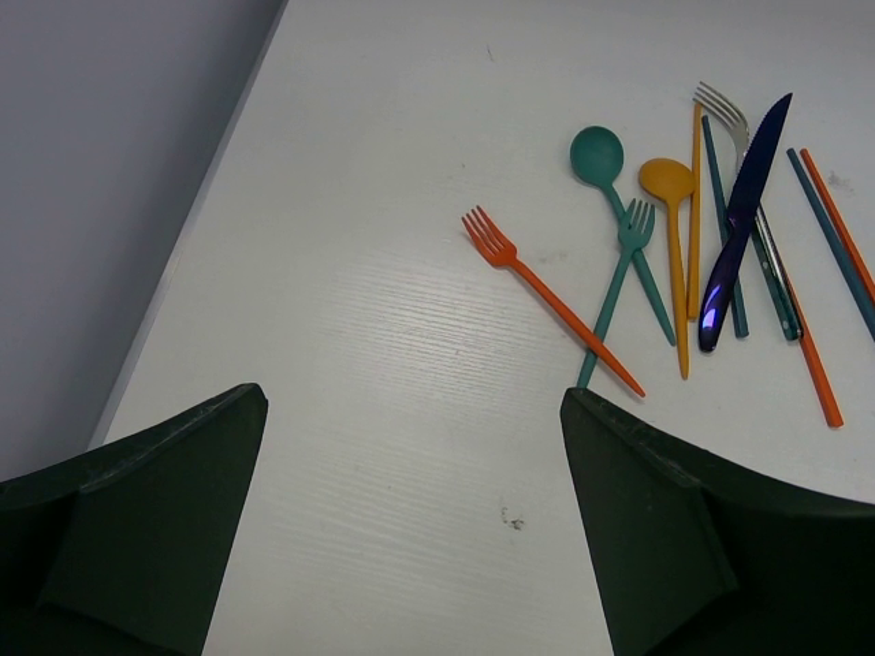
| the metal fork near (x=725, y=110) side relative to gripper (left/right) | right |
| lateral correction for the teal spoon near (x=596, y=149) | right |
| nearest to gripper (the orange fork near (x=496, y=249) | the navy knife near (x=752, y=178)) | orange fork |
| the metal fork near (x=725, y=110) depth value (m) | 0.419 |
| the teal spoon near (x=596, y=149) depth along approach from the jaw tips (m) | 0.284 |
